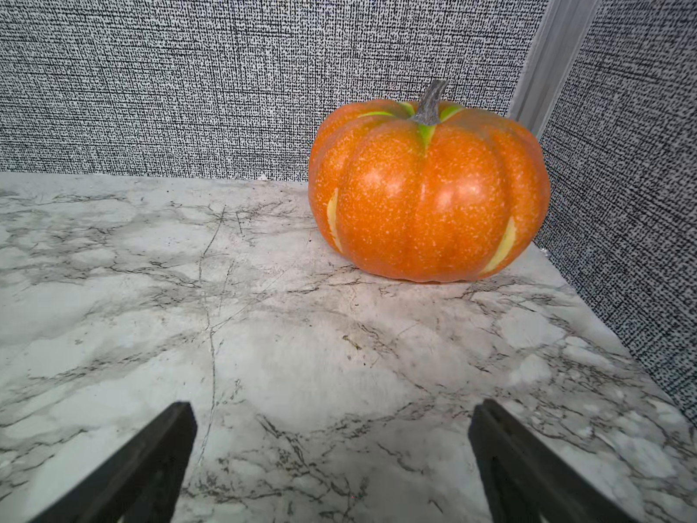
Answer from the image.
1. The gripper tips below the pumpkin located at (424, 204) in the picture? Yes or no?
Yes
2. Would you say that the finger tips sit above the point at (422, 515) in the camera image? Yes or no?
Yes
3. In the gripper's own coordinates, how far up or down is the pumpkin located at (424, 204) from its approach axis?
Up by 0.9 in
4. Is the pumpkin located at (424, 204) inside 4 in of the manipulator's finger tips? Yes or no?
No
